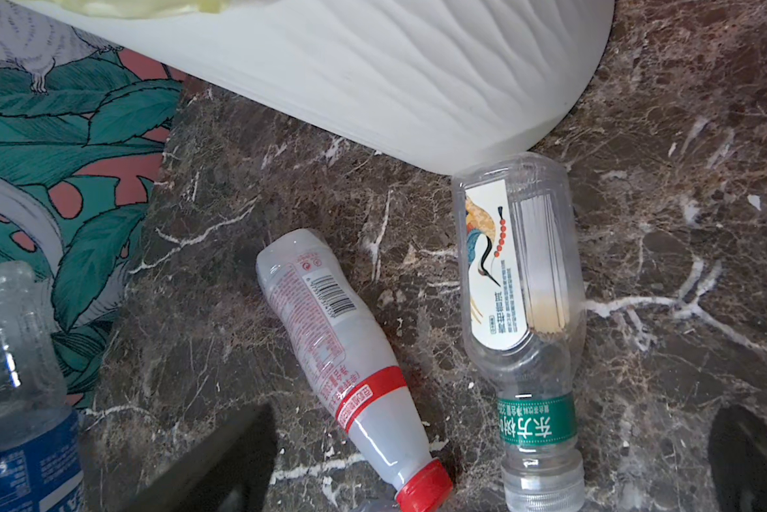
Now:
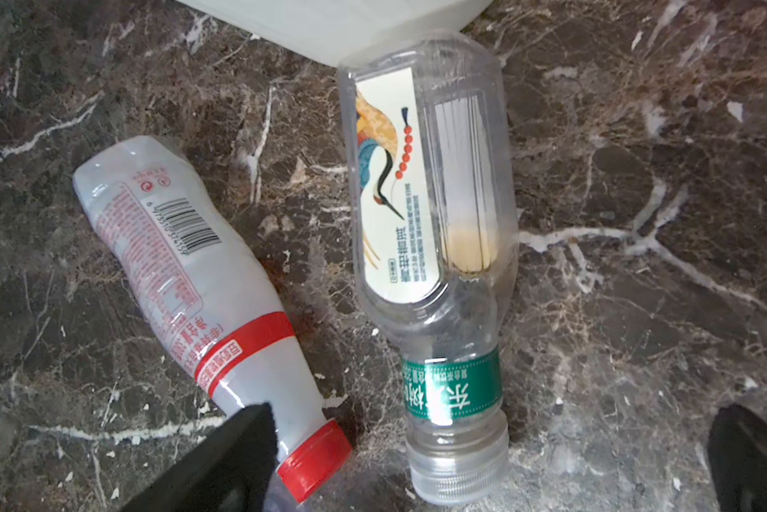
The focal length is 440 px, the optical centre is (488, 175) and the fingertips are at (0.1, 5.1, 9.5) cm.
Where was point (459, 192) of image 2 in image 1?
[539, 267]
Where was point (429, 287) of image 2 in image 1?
[519, 337]
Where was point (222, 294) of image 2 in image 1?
[357, 348]
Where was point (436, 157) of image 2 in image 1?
[522, 241]
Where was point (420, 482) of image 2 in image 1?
[513, 500]
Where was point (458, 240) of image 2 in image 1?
[539, 306]
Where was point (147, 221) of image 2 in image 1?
[306, 292]
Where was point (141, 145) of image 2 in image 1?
[300, 236]
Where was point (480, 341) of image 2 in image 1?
[557, 389]
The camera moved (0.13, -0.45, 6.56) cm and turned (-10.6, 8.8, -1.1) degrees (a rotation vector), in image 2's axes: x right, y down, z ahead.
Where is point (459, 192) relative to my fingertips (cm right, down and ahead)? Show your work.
In image 1: (539, 267)
Lens distortion: small, but non-square pixels can throw off triangulation
Depth by eye ≈ 15.5 cm
Right of the camera = (x − centre x) × depth ÷ focal length = (459 − 488) × 15.5 ÷ 440 = -1.0 cm
Down from the camera = (y − centre y) × depth ÷ focal length = (192 − 175) × 15.5 ÷ 440 = 0.6 cm
Offset = (right, down, depth) − fingertips = (-1.0, 0.6, 15.5) − (0.1, 5.1, 9.5) = (-1.1, -4.5, 6.0) cm
Between the fingers? no
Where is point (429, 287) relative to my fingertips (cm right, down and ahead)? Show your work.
In image 1: (519, 337)
Lens distortion: small, but non-square pixels can throw off triangulation
Depth by eye ≈ 15.3 cm
Right of the camera ≈ -2.0 cm
Down from the camera ≈ 3.6 cm
Offset = (right, down, depth) − fingertips = (-2.0, 3.6, 15.3) − (0.1, 5.1, 9.5) = (-2.1, -1.5, 5.8) cm
Between the fingers? no
